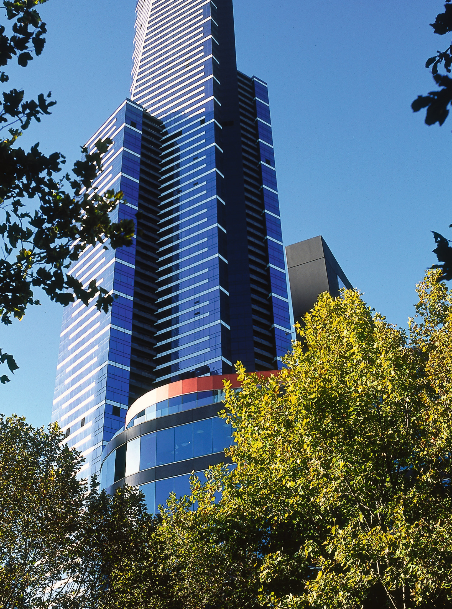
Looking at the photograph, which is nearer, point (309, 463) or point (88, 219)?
point (88, 219)

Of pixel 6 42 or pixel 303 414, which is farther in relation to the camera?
pixel 303 414

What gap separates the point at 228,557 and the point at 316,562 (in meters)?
2.50

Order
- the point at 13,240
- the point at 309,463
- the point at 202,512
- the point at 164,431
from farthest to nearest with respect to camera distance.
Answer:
the point at 164,431 → the point at 202,512 → the point at 309,463 → the point at 13,240

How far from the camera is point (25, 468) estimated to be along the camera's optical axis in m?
18.0

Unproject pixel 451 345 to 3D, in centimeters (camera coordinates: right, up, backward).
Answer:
(614, -106, -1691)

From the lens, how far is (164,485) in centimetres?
3841

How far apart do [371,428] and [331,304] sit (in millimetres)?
5491

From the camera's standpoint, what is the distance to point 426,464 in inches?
651

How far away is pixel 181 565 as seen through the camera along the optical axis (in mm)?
17835

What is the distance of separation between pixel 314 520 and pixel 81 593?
23.4 feet

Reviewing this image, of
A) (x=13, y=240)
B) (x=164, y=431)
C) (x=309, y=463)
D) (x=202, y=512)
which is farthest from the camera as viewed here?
(x=164, y=431)

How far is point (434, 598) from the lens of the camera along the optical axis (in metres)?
14.7

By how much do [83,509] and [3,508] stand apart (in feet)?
11.5

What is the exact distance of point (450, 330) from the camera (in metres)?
17.6

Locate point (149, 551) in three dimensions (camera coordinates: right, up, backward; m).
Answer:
(-2.29, -7.19, -18.57)

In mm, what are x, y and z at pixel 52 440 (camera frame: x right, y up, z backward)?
(-5886, -4545, -20761)

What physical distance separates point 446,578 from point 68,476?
10677 millimetres

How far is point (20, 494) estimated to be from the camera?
17.2m

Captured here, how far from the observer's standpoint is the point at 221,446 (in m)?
36.9

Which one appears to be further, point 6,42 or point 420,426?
point 420,426

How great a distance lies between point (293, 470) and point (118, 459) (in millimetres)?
30282

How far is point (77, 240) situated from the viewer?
9781 mm
